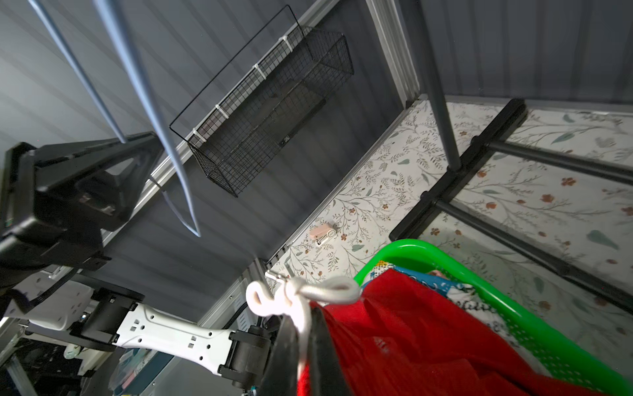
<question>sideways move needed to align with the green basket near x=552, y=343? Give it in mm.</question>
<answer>right by 248 mm</answer>
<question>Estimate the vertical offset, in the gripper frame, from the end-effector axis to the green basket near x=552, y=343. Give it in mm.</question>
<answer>down by 138 mm</answer>
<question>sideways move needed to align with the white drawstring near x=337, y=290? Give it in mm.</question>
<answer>right by 12 mm</answer>
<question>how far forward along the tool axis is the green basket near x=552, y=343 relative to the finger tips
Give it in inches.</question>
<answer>approximately 3.1 in</answer>
